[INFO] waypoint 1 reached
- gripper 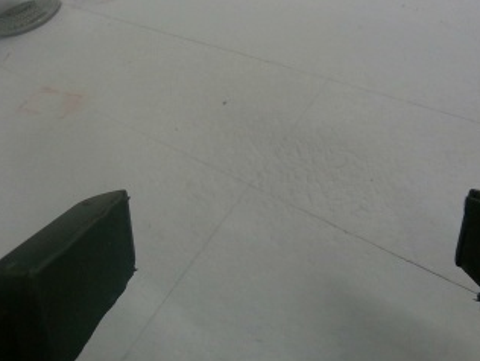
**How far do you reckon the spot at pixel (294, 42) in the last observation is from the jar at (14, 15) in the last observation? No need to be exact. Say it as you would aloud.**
twenty-eight centimetres

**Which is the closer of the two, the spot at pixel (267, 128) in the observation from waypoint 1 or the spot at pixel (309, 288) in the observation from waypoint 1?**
the spot at pixel (309, 288) in the observation from waypoint 1

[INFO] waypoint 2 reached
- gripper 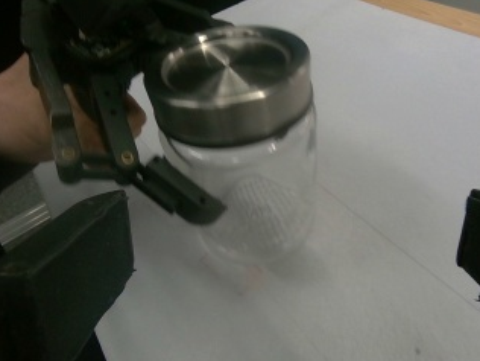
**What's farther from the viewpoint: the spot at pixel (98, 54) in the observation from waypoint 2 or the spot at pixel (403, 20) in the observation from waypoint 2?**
the spot at pixel (403, 20) in the observation from waypoint 2

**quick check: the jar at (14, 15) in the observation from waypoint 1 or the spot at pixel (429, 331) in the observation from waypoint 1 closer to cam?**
the spot at pixel (429, 331) in the observation from waypoint 1

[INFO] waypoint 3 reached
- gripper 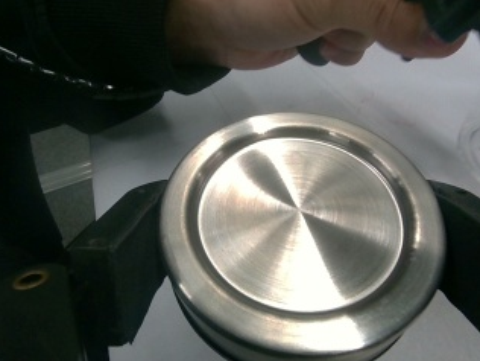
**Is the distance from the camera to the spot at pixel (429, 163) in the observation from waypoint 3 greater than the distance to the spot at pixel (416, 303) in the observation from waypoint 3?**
yes

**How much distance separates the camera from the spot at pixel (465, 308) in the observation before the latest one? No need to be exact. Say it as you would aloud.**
twenty centimetres

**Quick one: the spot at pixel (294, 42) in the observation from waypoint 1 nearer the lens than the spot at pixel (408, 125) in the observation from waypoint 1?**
no

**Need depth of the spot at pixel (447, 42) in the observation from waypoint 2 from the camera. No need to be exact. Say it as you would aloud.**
thirty-eight centimetres

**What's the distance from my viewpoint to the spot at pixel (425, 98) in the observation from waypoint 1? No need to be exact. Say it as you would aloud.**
nineteen centimetres

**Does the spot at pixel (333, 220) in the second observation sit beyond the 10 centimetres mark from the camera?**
yes

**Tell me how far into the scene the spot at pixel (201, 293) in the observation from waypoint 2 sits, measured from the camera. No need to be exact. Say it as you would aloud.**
twenty-four centimetres

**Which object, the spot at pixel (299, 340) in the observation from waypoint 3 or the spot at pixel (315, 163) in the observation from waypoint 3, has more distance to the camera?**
the spot at pixel (315, 163) in the observation from waypoint 3

